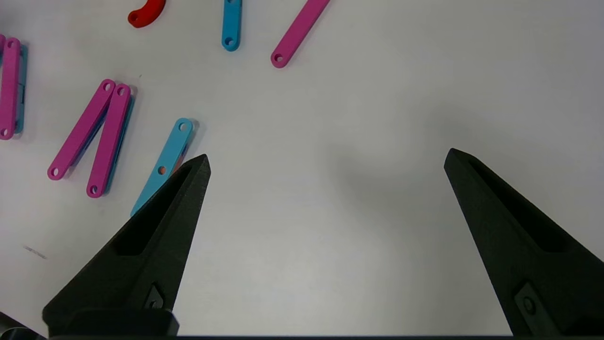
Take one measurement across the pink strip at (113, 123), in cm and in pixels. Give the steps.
Real span ≈ 12.9 cm
Endpoints: (93, 197), (124, 84)
Span in pixels = √((124 − 93)² + (197 − 84)²) = 117 px
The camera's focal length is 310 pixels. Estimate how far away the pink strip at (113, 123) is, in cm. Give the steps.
Depth = focal length × real span / span in pixels = 310 × 12.9 / 117 = 34.2 cm
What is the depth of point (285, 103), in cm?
31.6
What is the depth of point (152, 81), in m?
0.348
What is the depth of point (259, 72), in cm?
32.6
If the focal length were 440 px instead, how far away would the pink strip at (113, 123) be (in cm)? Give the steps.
Depth = focal length × real span / span in pixels = 440 × 12.9 / 117 = 48.5 cm
